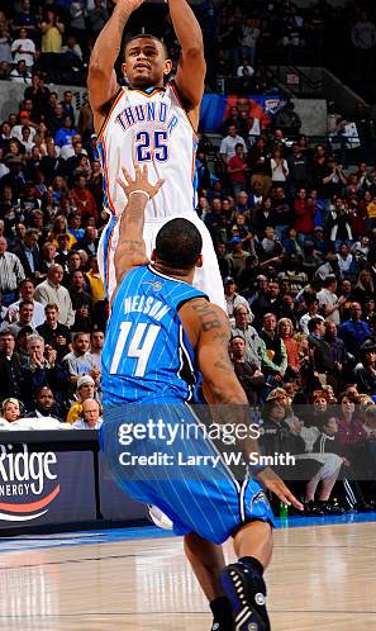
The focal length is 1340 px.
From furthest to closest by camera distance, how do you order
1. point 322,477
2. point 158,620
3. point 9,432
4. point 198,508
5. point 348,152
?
point 348,152 > point 322,477 > point 9,432 > point 158,620 > point 198,508

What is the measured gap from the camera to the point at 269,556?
5154 millimetres

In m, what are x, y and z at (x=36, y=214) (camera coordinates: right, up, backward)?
(-1.95, 1.29, -17.17)

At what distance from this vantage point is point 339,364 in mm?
17482

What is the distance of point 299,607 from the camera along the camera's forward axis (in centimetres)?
695

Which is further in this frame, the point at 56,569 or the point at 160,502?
the point at 56,569

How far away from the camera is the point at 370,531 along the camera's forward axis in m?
12.6

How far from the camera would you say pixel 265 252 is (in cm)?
1984

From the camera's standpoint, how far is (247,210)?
2089 cm

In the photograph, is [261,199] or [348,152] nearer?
[261,199]

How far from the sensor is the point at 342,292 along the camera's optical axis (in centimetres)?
1954

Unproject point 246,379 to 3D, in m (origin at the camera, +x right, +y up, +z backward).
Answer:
(0.65, -0.72, -14.98)

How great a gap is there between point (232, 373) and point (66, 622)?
215 centimetres

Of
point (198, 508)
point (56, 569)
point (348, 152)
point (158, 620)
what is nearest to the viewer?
point (198, 508)

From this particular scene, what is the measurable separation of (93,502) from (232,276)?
225 inches

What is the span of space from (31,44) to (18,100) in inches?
48.5

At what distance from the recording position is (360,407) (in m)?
15.9

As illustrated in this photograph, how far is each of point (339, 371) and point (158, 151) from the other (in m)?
10.2

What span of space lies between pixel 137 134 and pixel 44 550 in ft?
16.0

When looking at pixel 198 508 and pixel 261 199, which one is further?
pixel 261 199

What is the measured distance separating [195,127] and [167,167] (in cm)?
35

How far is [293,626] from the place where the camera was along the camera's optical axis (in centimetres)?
620

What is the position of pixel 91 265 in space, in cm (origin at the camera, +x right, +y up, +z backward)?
(-121, 63, -1683)
